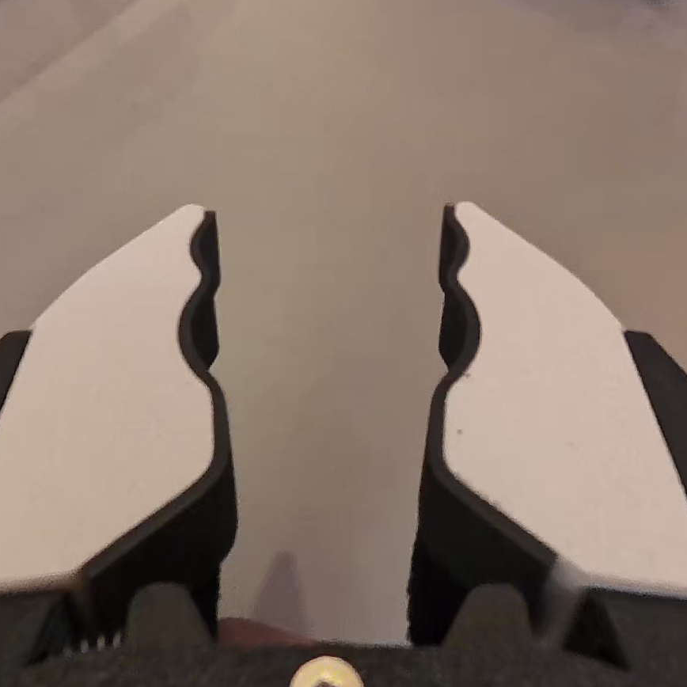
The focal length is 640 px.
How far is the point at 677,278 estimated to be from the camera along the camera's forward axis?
0.914ft

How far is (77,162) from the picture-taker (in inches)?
11.50

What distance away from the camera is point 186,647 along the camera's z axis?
0.06 m

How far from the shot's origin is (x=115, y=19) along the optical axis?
33.0 centimetres

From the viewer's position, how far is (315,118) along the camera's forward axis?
30.8cm

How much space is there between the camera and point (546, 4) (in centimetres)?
34.5

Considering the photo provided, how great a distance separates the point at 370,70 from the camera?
1.052ft

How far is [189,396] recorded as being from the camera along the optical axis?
0.08 metres
